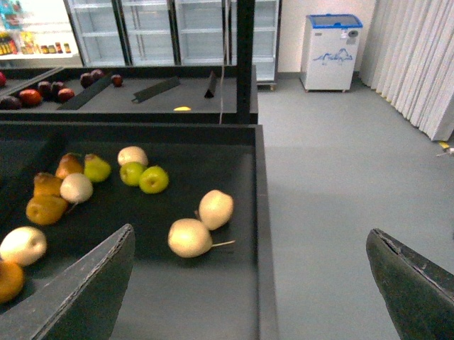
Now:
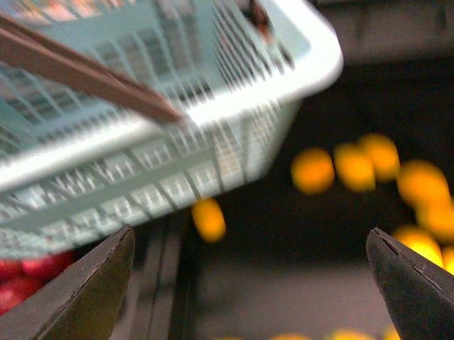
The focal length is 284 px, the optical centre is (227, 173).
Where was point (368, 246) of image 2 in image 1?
on the gripper
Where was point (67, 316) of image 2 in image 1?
on the gripper
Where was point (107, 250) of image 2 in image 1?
on the gripper
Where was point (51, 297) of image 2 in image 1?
on the gripper
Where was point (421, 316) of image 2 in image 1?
on the gripper
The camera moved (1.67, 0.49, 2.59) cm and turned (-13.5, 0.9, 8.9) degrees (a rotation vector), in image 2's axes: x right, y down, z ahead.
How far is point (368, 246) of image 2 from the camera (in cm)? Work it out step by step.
In image 1: it moves with the camera, so can't triangulate
Depth by eye ≈ 10.0 cm
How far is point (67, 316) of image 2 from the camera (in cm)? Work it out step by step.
In image 1: it moves with the camera, so can't triangulate
Depth by eye ≈ 6.4 cm
